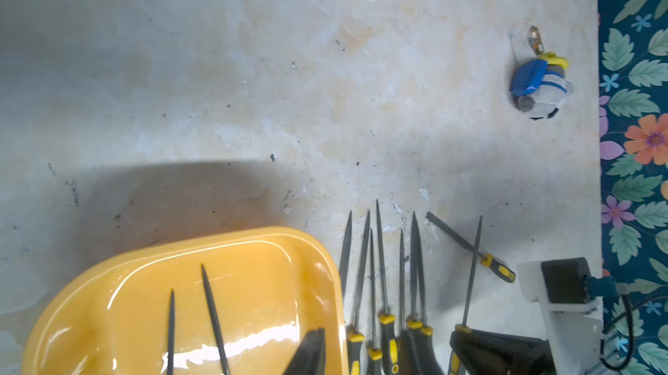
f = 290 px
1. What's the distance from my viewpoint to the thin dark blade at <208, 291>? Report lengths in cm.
Around 22.8 cm
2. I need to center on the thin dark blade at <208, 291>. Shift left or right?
Left
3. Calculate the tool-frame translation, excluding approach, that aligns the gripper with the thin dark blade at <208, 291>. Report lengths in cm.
Left: 12.9 cm, down: 8.8 cm
